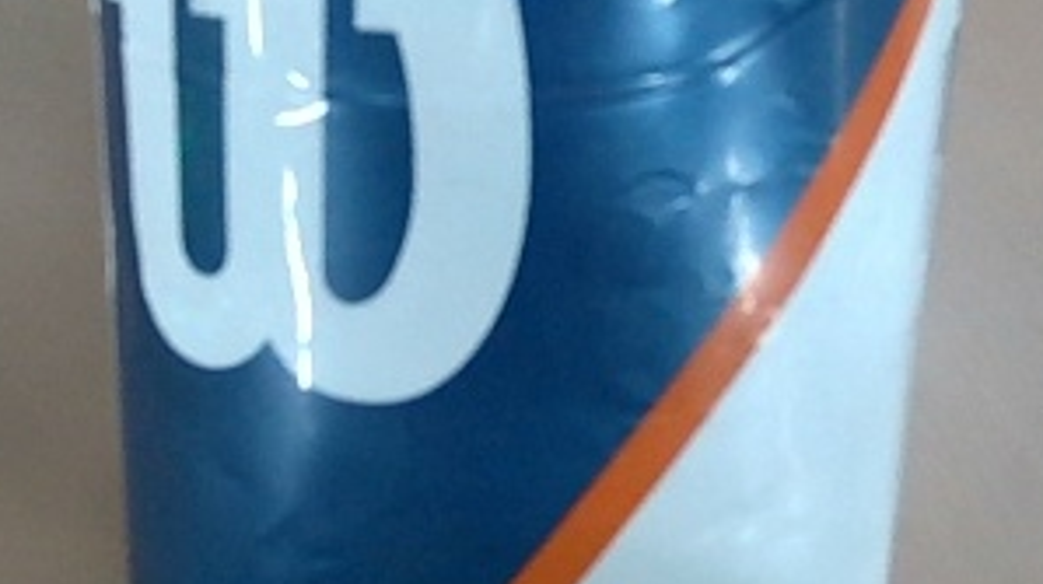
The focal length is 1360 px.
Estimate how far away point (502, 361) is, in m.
0.089
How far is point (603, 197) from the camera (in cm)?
8.7
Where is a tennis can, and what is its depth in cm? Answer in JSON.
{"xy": [523, 305], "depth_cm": 8.8}
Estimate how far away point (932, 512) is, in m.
0.298
